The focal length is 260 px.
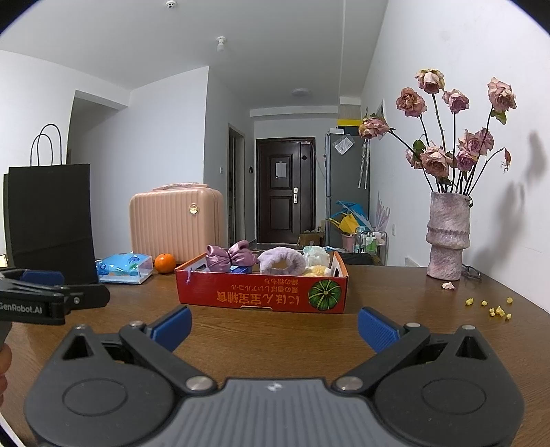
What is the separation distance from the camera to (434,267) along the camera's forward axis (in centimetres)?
62.3

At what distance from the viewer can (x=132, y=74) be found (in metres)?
2.375

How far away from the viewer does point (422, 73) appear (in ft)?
1.422

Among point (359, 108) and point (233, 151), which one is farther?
point (233, 151)

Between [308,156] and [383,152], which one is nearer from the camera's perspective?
[383,152]

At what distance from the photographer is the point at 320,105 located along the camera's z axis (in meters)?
4.145

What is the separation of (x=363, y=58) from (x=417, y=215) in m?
2.088

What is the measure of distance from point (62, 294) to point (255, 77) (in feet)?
12.412

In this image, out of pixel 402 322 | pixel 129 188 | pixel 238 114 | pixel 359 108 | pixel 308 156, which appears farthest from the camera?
pixel 308 156

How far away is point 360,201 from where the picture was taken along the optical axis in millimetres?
3090

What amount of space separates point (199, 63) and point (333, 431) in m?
3.513

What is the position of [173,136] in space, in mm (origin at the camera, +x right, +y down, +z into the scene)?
(-1302, -1426, 2846)

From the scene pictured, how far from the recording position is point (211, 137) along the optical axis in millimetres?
3008

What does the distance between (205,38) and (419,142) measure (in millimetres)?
2655

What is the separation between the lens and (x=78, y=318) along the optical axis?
376 millimetres

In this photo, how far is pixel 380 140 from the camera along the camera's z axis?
7.392 feet

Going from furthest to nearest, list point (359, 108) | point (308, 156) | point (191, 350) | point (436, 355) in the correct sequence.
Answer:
point (308, 156) → point (359, 108) → point (191, 350) → point (436, 355)

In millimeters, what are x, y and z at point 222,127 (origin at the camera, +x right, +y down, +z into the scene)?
(-760, -1711, 3288)

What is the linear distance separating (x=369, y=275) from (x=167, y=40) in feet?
9.556

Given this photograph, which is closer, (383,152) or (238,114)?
(383,152)

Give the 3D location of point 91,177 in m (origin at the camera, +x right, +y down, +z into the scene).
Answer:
(-2.912, -1.128, 3.160)

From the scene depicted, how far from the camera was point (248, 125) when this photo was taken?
4440mm

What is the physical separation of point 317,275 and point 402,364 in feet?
1.487
